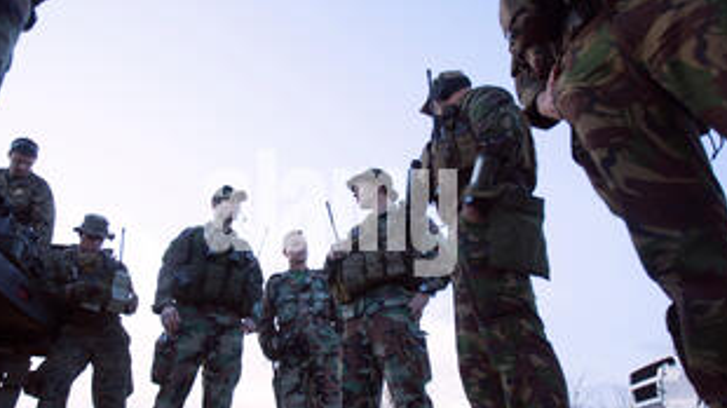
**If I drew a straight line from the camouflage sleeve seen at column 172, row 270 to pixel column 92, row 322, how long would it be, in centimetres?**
It's about 71.2 centimetres.

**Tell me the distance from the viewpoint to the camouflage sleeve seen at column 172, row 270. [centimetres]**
Roughly 381.2 centimetres from the viewpoint.

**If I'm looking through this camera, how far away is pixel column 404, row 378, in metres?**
Approximately 2.826 metres.

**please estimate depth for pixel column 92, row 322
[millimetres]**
Maybe 4095 millimetres.

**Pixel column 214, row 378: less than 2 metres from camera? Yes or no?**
No.

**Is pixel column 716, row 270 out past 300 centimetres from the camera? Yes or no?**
No.

